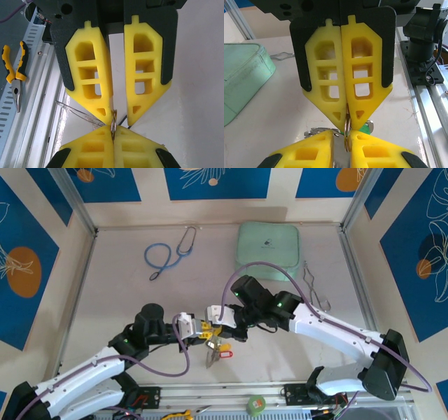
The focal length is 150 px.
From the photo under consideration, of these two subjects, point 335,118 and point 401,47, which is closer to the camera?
point 335,118

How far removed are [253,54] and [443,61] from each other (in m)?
0.527

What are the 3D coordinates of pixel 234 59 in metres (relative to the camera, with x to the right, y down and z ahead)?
(-0.283, -0.070, 0.412)

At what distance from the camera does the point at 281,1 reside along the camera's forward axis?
81mm

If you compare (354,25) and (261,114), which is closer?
(354,25)

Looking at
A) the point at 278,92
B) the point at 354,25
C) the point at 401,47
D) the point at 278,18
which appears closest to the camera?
the point at 354,25

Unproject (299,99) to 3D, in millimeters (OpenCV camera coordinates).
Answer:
(-94, 40, 383)

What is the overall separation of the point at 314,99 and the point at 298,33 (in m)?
0.037

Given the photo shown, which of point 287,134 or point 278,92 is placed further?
point 278,92

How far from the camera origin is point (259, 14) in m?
0.722

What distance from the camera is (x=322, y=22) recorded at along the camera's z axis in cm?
7.4

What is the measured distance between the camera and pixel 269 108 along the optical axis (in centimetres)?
37.8

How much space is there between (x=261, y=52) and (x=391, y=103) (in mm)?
381

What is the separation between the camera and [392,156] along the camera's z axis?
62mm

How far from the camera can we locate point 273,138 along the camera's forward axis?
313 mm

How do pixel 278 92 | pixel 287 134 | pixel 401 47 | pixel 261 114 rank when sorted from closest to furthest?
pixel 287 134 < pixel 261 114 < pixel 278 92 < pixel 401 47

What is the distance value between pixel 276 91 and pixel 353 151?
0.394 meters

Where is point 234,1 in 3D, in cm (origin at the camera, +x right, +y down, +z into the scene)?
(-47.4, -38.5, 69.5)

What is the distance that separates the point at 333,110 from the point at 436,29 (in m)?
0.329

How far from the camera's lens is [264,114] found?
36.6 cm

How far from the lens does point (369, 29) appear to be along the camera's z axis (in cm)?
7.1

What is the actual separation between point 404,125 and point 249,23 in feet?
2.784

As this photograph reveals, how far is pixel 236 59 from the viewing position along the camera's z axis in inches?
16.08
